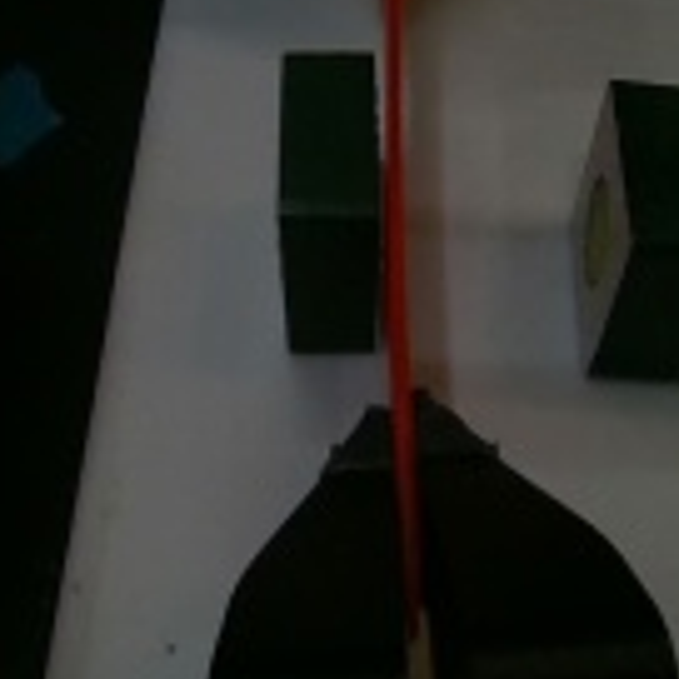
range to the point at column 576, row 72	235mm
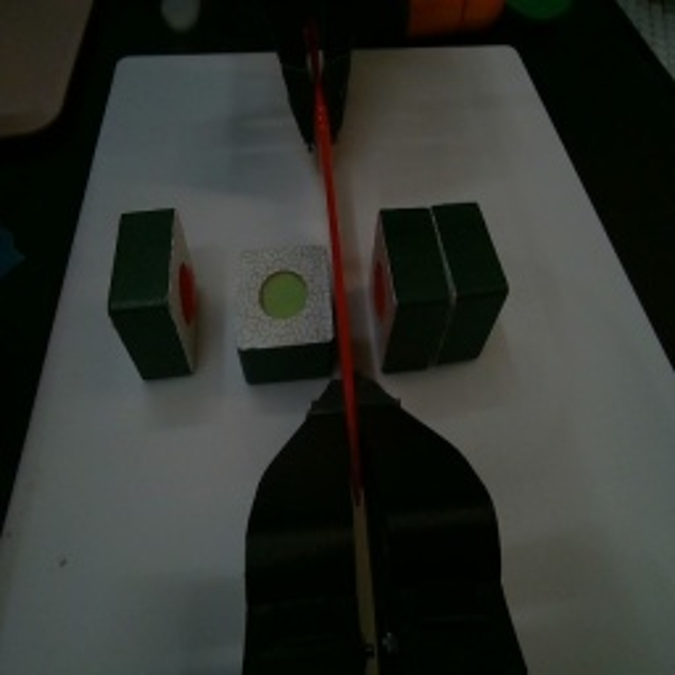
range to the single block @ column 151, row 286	145mm
